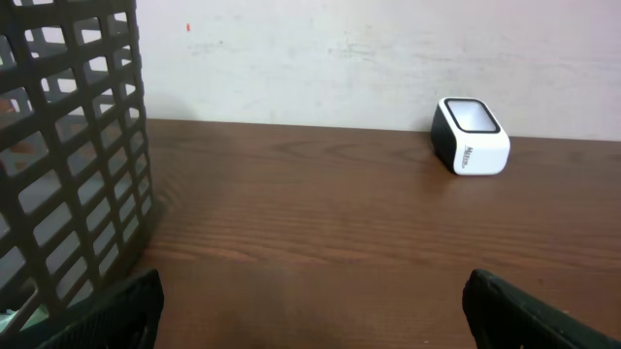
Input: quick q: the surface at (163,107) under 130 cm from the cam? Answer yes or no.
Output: Yes.
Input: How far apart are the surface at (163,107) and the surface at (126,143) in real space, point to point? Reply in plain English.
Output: 39.2 cm or so.
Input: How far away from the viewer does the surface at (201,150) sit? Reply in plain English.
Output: About 51.0 cm.
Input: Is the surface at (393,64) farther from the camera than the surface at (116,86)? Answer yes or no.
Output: Yes.
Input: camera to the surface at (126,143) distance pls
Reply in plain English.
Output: Approximately 24.9 cm.
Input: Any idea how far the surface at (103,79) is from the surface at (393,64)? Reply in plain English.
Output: I'd say 47.5 cm.
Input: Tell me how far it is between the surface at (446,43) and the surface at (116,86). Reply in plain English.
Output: 52.0 cm or so.
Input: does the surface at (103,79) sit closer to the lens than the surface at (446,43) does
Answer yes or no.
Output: Yes.
